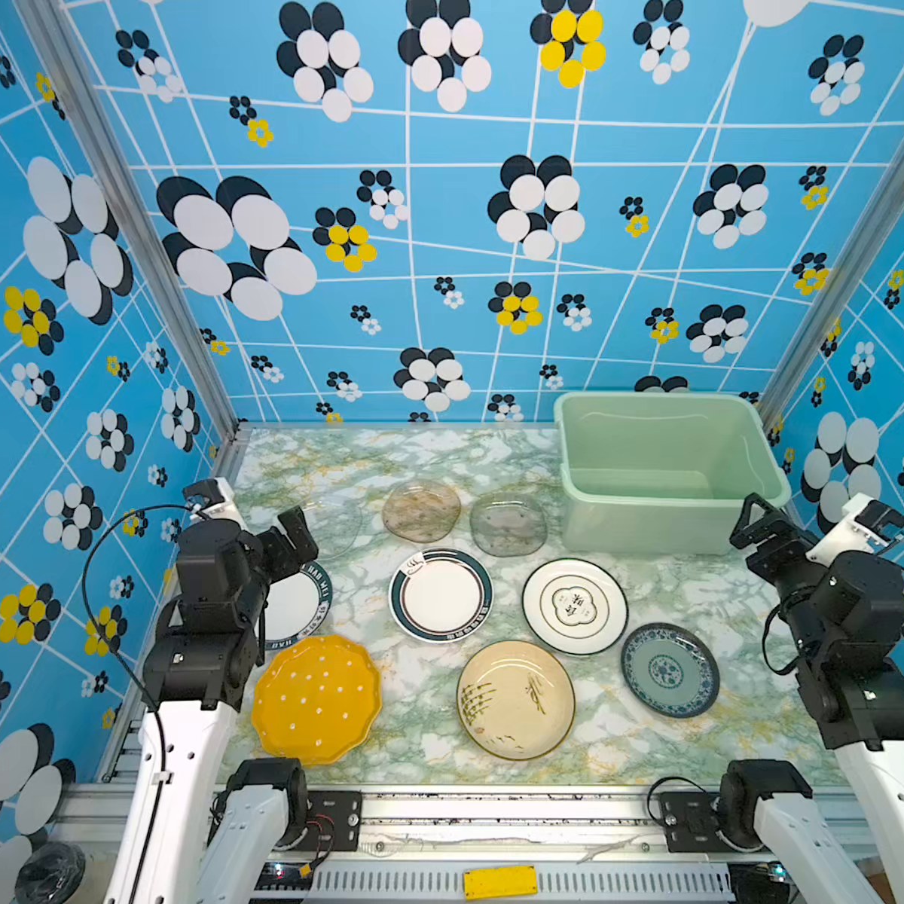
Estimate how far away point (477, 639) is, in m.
0.917
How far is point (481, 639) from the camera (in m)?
0.917
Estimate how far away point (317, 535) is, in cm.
105.2
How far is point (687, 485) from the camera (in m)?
1.119
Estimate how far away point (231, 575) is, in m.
0.534
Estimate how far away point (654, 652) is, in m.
0.898
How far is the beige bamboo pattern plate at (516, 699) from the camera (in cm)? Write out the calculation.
Real span ≈ 17.9 cm
Endpoints: (456, 699), (575, 699)
Span in the image = 575 − 456 = 119 px
Focal length ≈ 550 px
Depth = focal length × real span ÷ span in the image = 550 × 17.9 ÷ 119 = 82.7 cm
